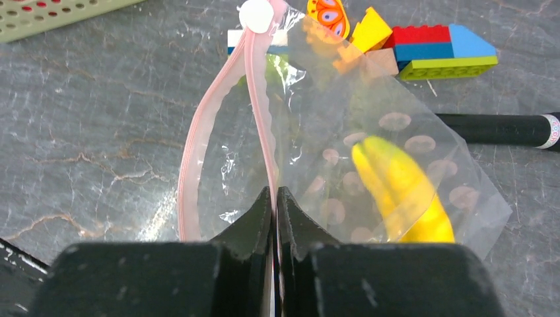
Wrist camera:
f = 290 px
Measured sideways from the fingers, the position of the yellow banana is 133 mm to the right.
Moving straight along its axis, the tool tip reaches the level of the yellow banana after 82 mm.
